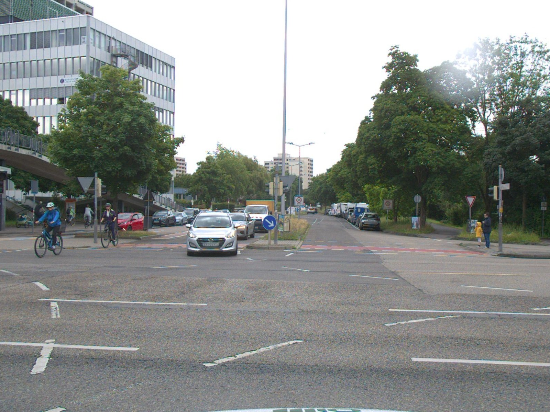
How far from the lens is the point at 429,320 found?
7298 millimetres

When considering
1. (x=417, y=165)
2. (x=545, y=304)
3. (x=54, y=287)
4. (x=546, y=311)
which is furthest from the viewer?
(x=417, y=165)

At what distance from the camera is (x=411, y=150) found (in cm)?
4249

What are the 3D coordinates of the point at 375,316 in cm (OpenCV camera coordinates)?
(139, 146, 768)

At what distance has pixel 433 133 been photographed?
4203 centimetres

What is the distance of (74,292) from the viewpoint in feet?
32.1

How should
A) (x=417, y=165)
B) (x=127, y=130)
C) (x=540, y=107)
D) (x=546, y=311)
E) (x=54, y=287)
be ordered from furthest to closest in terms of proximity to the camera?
(x=417, y=165) > (x=540, y=107) > (x=127, y=130) > (x=54, y=287) > (x=546, y=311)

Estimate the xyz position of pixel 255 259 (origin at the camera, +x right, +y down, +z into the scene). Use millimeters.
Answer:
(-603, 1622, 17698)

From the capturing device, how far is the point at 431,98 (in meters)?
43.8

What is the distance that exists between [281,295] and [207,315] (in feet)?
6.74

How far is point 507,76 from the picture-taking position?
133 feet

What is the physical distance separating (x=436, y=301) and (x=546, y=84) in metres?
43.7

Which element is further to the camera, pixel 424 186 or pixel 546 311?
pixel 424 186

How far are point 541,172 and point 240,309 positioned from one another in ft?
111

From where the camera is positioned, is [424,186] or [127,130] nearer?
[127,130]

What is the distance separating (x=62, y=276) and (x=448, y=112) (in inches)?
1454

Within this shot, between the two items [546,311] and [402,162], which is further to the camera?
[402,162]

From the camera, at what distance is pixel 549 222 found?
1522 inches

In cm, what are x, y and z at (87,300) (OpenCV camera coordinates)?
(-300, 145, 894)

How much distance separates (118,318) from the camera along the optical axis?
727 centimetres

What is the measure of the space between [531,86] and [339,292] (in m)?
37.1

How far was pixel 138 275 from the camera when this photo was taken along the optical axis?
486 inches

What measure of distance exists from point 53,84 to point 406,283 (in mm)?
76869
